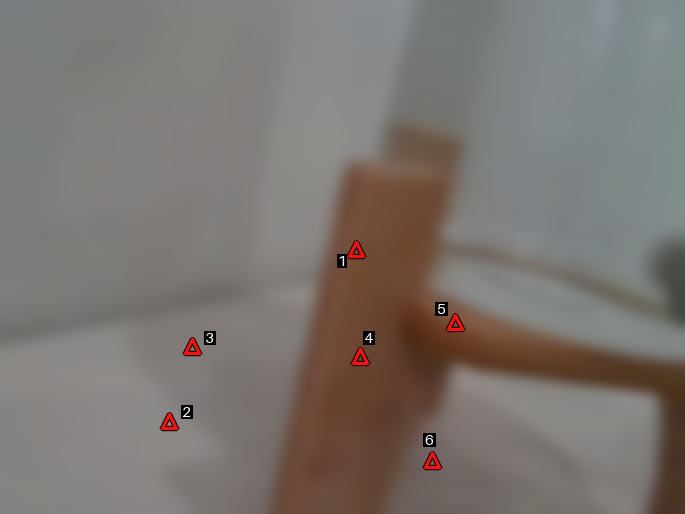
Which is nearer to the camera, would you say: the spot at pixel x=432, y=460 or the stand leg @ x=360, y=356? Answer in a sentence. The stand leg @ x=360, y=356 is closer.
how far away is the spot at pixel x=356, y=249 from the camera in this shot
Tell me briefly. 21.0 cm or so.
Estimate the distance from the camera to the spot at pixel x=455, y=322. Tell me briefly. 22.2 cm, roughly.
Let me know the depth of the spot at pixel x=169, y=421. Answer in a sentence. The spot at pixel x=169, y=421 sits about 32.1 cm away.
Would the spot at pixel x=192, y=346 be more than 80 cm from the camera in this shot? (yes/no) no
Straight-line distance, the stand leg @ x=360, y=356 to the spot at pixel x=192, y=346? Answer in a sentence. It's about 18.6 cm.
